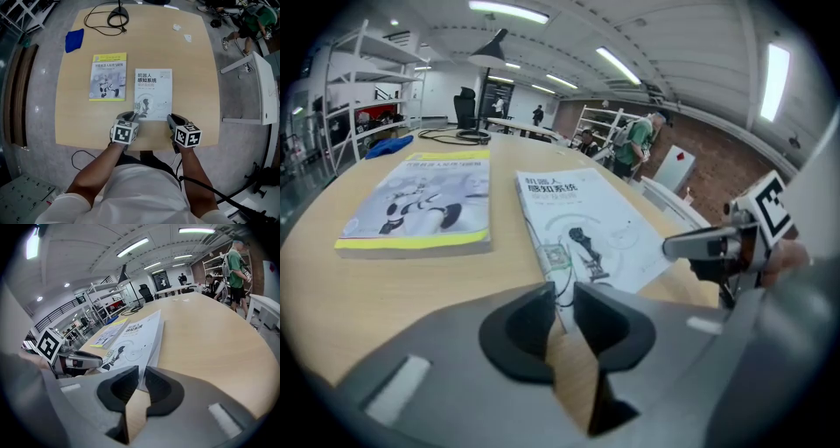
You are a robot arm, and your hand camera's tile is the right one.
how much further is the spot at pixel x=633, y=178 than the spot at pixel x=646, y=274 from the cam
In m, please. Approx. 3.268 metres.
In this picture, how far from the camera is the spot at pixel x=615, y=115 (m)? Approx. 3.136 metres.
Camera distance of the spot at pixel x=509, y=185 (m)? Approx. 0.232 metres.
